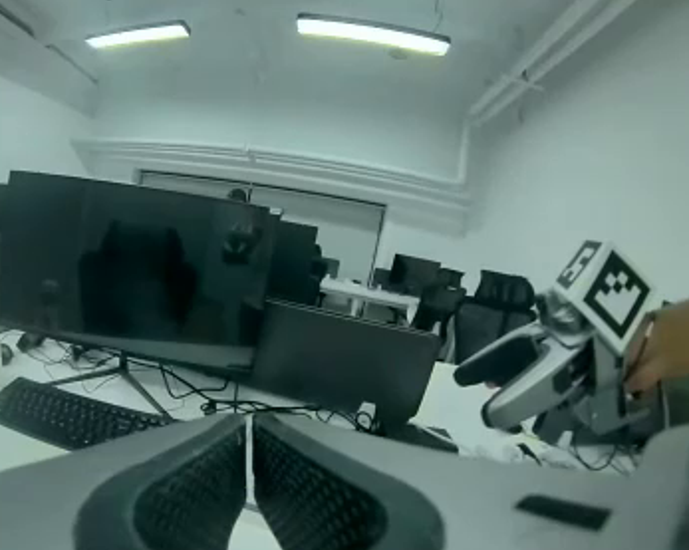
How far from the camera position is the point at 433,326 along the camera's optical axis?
302.9 centimetres

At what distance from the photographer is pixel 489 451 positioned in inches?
28.40

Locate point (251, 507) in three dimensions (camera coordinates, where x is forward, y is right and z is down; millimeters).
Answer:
(383, -117, 361)

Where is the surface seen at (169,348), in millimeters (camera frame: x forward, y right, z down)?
(545, -356, 162)

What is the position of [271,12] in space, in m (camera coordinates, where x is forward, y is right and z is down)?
(2.250, -0.514, -2.511)

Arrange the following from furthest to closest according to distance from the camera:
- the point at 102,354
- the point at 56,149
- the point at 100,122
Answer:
the point at 100,122
the point at 56,149
the point at 102,354

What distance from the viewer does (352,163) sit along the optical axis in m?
3.055

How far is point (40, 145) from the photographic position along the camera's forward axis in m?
2.250

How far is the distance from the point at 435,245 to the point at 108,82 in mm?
5222

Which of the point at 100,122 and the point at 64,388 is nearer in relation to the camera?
the point at 64,388

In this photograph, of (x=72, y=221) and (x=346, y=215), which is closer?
(x=72, y=221)

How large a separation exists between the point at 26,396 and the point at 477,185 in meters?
4.202

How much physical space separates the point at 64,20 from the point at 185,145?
232.2 cm

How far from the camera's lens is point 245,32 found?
257.4cm

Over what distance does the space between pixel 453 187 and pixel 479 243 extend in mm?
704

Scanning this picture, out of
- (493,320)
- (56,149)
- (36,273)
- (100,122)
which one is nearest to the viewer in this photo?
(36,273)

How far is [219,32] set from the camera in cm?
254.4

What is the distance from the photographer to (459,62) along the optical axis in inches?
113.42

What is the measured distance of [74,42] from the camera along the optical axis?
2200 mm

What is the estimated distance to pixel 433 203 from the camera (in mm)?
3661

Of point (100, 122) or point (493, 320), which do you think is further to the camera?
point (100, 122)

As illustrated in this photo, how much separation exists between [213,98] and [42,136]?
233.8 cm

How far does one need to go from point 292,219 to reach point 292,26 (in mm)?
2228
